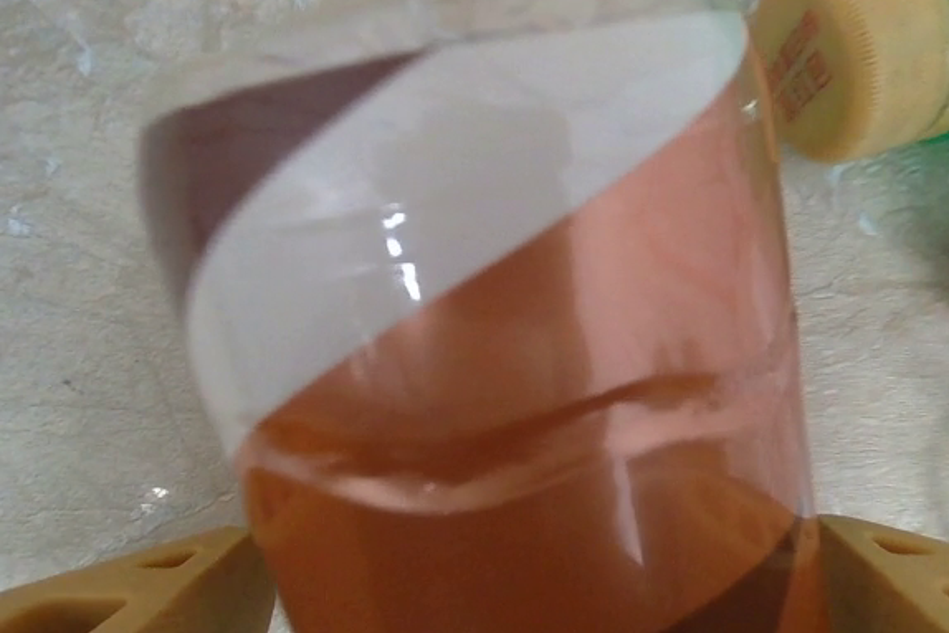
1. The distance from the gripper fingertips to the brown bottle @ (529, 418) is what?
approximately 33 mm
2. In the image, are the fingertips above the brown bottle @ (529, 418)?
no
